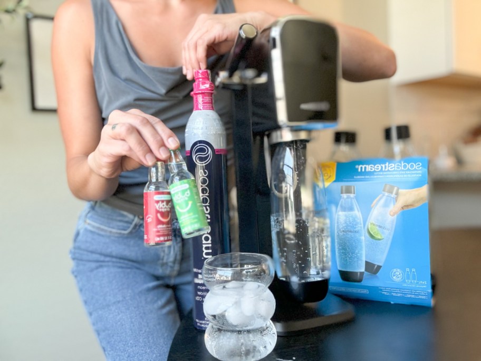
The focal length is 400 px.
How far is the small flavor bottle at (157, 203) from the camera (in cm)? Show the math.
Opposite edges: (158, 161), (158, 245)
Physical span ≈ 10.8 cm
Apparent span = 245 − 161 = 84 px
Depth = focal length × physical span / apparent span = 400 × 10.8 / 84 = 51.4 cm
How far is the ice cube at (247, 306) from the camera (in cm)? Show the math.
Opposite edges: (248, 296), (248, 316)
Physical span ≈ 2.4 cm
Apparent span = 316 − 296 = 20 px
Depth = focal length × physical span / apparent span = 400 × 2.4 / 20 = 48.0 cm
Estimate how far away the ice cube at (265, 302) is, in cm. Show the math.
Opposite edges: (267, 288), (267, 319)
Physical span ≈ 3.9 cm
Apparent span = 319 − 288 = 31 px
Depth = focal length × physical span / apparent span = 400 × 3.9 / 31 = 50.3 cm
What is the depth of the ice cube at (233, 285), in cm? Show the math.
Opposite edges: (224, 284), (244, 284)
Physical span ≈ 2.5 cm
Apparent span = 244 − 224 = 20 px
Depth = focal length × physical span / apparent span = 400 × 2.5 / 20 = 50.0 cm
